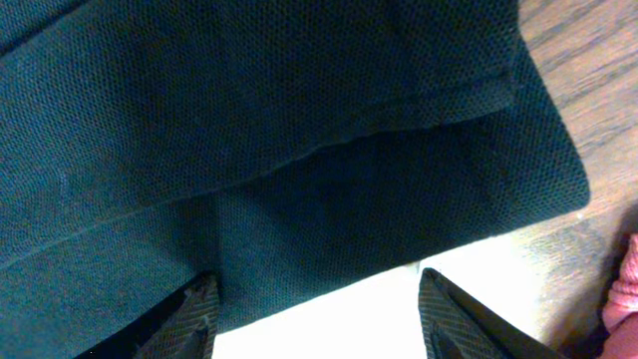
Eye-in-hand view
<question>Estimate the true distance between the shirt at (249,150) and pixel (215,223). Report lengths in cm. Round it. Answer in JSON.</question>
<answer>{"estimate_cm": 3}</answer>
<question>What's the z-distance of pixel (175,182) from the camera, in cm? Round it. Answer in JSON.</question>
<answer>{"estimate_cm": 8}</answer>
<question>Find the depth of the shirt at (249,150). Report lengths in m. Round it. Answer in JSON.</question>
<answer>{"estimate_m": 0.08}</answer>
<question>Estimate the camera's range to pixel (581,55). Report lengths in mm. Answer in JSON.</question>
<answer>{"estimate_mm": 75}</answer>
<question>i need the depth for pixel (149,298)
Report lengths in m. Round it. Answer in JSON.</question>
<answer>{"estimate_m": 0.10}</answer>
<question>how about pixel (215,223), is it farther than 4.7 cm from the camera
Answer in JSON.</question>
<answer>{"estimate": true}</answer>
